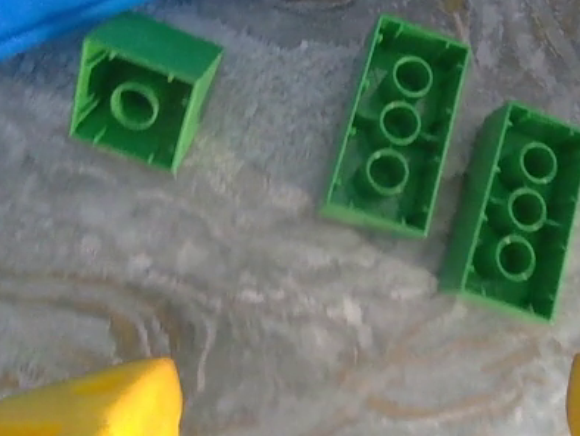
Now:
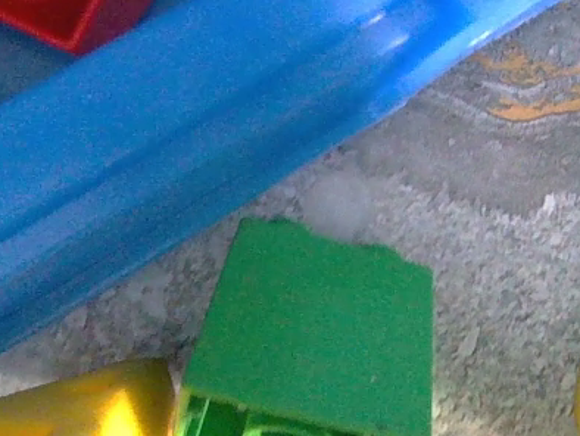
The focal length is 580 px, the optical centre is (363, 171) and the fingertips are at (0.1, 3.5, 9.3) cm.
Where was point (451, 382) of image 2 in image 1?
[239, 129]
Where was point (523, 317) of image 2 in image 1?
[284, 101]
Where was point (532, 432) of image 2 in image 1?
[285, 163]
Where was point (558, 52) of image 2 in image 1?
out of view
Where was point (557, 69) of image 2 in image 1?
out of view
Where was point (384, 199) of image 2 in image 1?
[210, 30]
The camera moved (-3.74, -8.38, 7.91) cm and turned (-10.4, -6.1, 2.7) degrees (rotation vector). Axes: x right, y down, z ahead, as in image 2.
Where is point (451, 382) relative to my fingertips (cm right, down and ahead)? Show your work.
Match in image 1: (239, 129)
Lens distortion: small
Corrected for the turn = (239, 129) rotated by (10.4, 6.1, -2.7) degrees = (295, 27)
Shift in y = 27 - 382 = -355 px
Pixels from centre = 27 - 171 = -144 px
Depth = (focal length * move down - pixels from centre * move ahead) / shift = (580 * (-8.38) - (-144) * 7.91) / (-355) = (-4860.4 - (-1139.04)) / (-355) = -3721.36 / (-355) = 10.5 cm
Right of the camera = (x - centre x) * depth / focal length = (451 - 363) * 10.5 / 580 = 1.6 cm
Down from the camera = (y - centre y) * depth / focal length = (382 - 171) * 10.5 / 580 = 3.8 cm
Offset = (right, down, depth) - fingertips = (1.6, 3.8, 10.5) - (0.1, 3.5, 9.3) = (1.5, 0.3, 1.2) cm
Between the fingers? maybe
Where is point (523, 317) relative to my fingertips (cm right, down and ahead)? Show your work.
Match in image 1: (284, 101)
Lens distortion: small
Corrected for the turn = (284, 101) rotated by (10.4, 6.1, -2.7) degrees = (339, -6)
Shift in y = -6 - 317 = -323 px
Pixels from centre = -6 - 171 = -177 px
Depth = (focal length * move down - pixels from centre * move ahead) / shift = (580 * (-8.38) - (-177) * 7.91) / (-323) = (-4860.4 - (-1400.07)) / (-323) = -3460.33 / (-323) = 10.7 cm
Right of the camera = (x - centre x) * depth / focal length = (523 - 363) * 10.7 / 580 = 3.0 cm
Down from the camera = (y - centre y) * depth / focal length = (317 - 171) * 10.7 / 580 = 2.7 cm
Offset = (right, down, depth) - fingertips = (3.0, 2.7, 10.7) - (0.1, 3.5, 9.3) = (2.9, -0.8, 1.4) cm
Between the fingers? no
